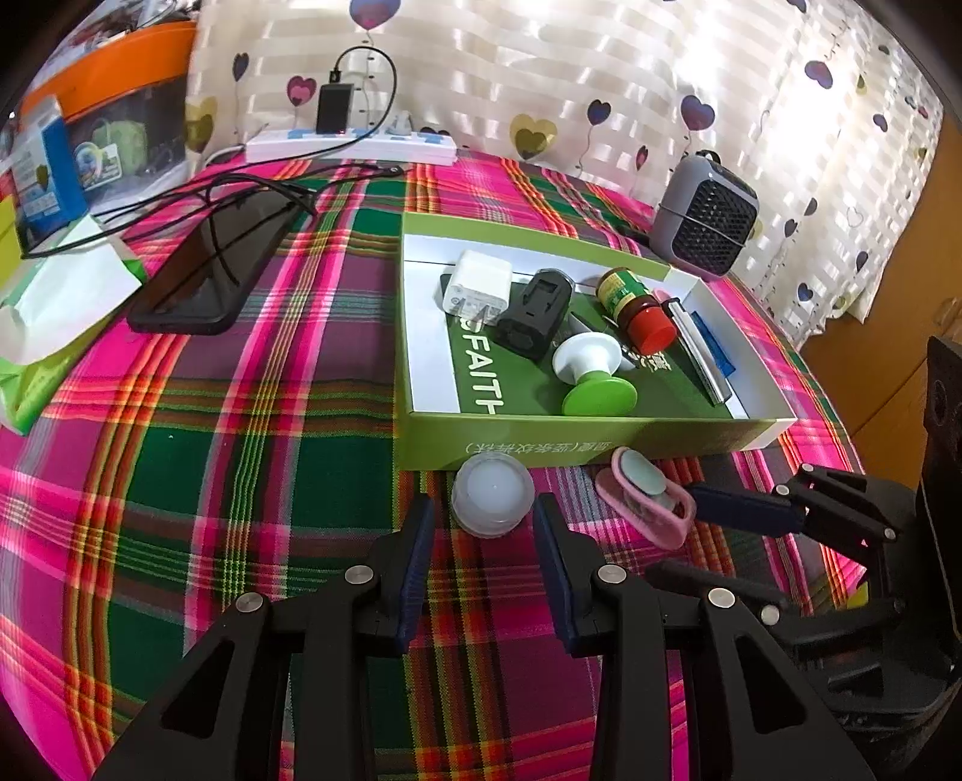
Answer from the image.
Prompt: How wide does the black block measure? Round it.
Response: 3cm

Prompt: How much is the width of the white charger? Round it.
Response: 3cm

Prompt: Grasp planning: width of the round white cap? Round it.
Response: 3cm

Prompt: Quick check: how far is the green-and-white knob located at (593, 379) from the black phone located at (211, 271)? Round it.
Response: 21cm

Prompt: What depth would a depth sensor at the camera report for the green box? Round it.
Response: 14cm

